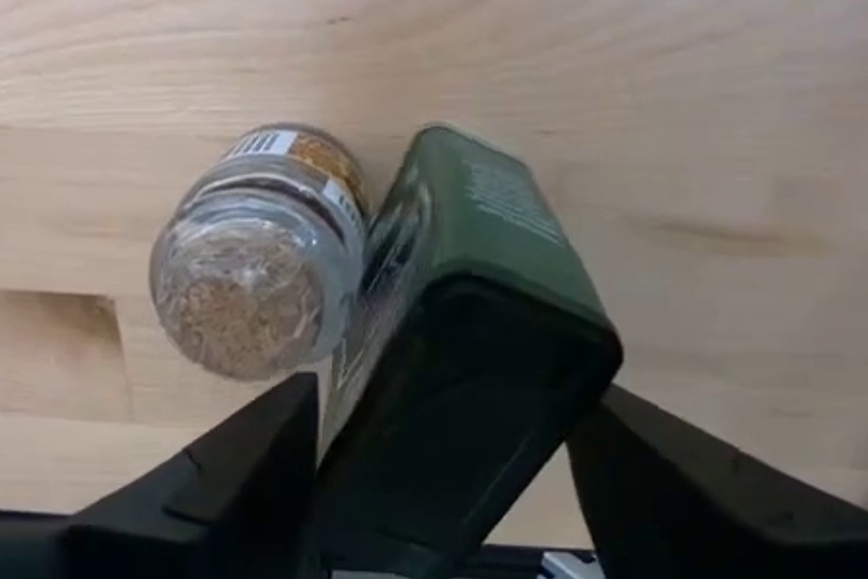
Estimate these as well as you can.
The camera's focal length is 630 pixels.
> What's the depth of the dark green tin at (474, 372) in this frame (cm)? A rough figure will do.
9 centimetres
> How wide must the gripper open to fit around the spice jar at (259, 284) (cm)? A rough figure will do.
4 centimetres
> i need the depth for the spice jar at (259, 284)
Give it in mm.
109 millimetres
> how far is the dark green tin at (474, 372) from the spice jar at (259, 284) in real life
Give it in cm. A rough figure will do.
4 centimetres
